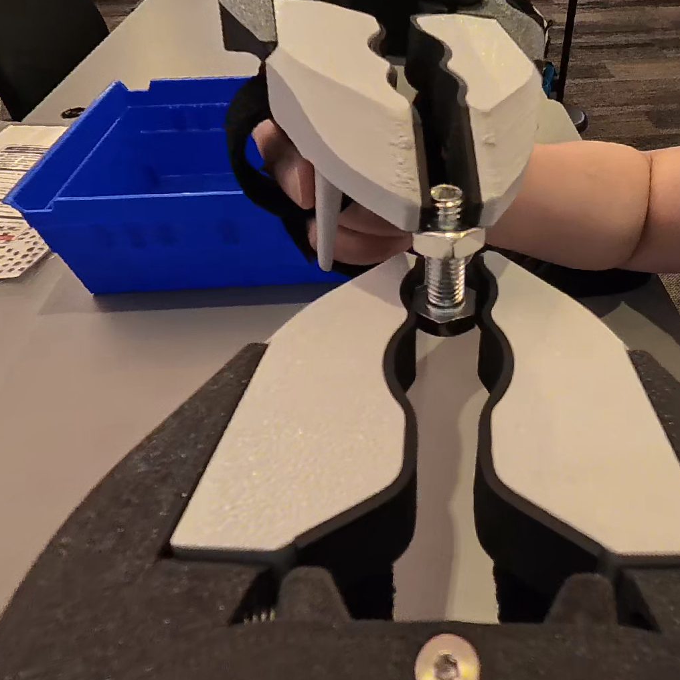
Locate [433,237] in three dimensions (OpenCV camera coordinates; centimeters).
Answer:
(1.7, -1.9, 9.6)

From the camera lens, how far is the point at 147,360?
0.449 m

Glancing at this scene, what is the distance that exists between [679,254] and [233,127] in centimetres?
33.4

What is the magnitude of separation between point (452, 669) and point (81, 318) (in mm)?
489

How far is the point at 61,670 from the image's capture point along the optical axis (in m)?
0.062

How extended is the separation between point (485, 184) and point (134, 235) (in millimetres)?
393

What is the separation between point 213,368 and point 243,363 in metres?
0.344

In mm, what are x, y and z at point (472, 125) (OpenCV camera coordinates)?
(26, -42, 100)

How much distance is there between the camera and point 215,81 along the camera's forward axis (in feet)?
1.780

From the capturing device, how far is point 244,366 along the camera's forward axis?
0.096 metres

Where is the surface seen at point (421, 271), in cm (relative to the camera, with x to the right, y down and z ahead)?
(1.9, -1.6, 11.9)

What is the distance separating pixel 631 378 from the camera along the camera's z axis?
0.082 metres

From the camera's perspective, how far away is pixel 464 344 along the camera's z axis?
1.344ft

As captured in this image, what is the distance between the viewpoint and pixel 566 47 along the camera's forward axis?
175.4 cm

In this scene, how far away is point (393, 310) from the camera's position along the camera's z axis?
10.5 cm

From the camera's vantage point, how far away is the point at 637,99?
2019mm

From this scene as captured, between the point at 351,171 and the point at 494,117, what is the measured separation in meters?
0.031
